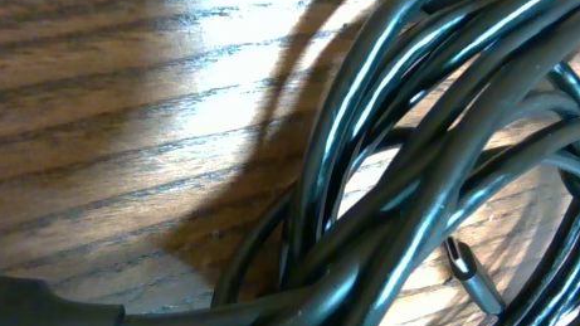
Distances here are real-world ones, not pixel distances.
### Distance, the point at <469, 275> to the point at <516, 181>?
~31 mm.

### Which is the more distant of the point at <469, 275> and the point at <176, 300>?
The point at <469, 275>.

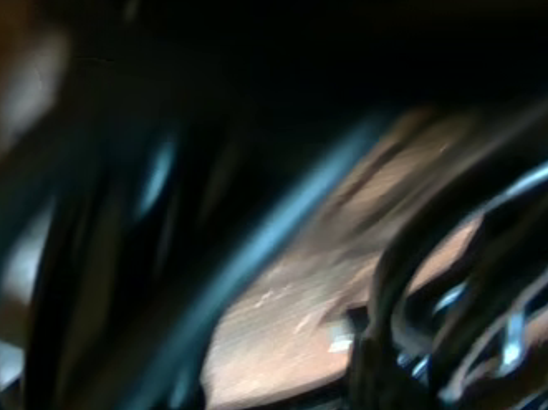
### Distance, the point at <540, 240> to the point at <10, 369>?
~115 mm.

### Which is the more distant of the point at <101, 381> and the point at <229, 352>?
The point at <229, 352>.

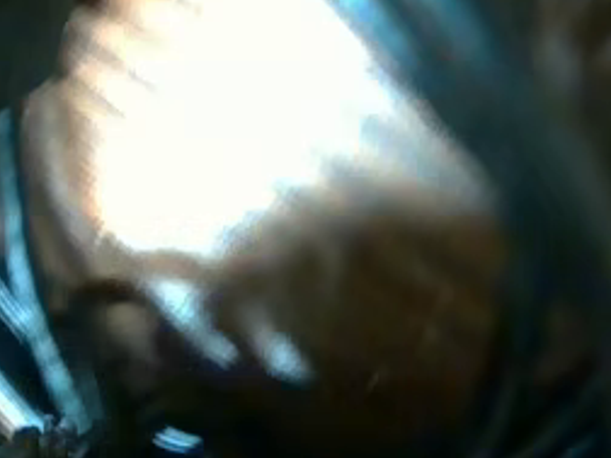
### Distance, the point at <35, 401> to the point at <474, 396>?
~69 mm.

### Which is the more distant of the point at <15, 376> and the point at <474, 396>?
The point at <15, 376>.

